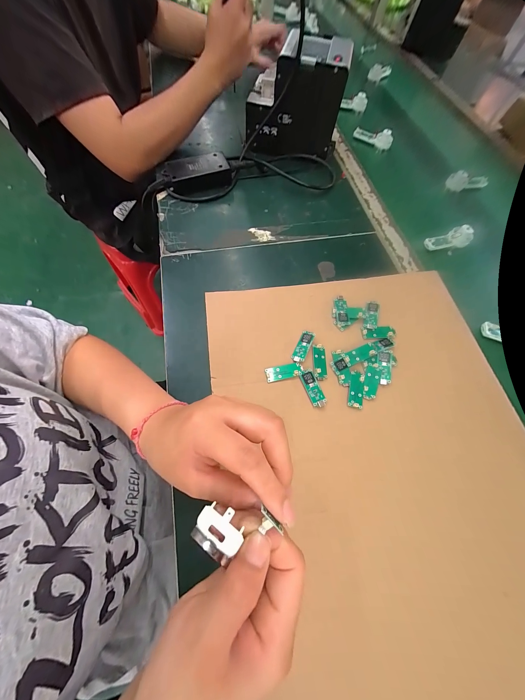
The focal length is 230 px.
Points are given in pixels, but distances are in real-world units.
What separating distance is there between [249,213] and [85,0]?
0.418m

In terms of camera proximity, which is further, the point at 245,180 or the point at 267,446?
the point at 245,180

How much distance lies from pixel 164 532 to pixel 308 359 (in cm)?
28.9

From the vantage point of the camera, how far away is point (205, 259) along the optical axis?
39.5 centimetres

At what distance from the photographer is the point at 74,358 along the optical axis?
9.95 inches

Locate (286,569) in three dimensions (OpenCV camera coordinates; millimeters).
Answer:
(13, 123, 129)

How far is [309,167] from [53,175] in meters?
0.610

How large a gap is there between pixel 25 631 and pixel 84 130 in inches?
25.06

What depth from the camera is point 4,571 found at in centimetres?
14.1

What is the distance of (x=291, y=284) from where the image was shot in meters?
0.378

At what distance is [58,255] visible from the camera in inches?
50.05

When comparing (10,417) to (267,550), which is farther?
(10,417)

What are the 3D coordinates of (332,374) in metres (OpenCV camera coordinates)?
(0.096, 0.033, 0.319)

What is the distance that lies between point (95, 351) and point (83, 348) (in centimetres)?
1.2

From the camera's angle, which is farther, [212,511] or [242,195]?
[242,195]

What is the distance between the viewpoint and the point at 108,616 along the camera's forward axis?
0.651 feet

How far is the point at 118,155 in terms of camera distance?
435mm

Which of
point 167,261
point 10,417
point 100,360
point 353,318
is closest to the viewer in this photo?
point 10,417

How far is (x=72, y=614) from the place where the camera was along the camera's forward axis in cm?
16.3

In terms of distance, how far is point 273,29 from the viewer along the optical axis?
1.748 ft

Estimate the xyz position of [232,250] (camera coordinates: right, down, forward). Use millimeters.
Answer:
(-53, -175, 403)

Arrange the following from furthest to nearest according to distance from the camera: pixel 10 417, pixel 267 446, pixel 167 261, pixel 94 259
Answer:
pixel 94 259
pixel 167 261
pixel 10 417
pixel 267 446

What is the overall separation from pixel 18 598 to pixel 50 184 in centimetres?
82.0
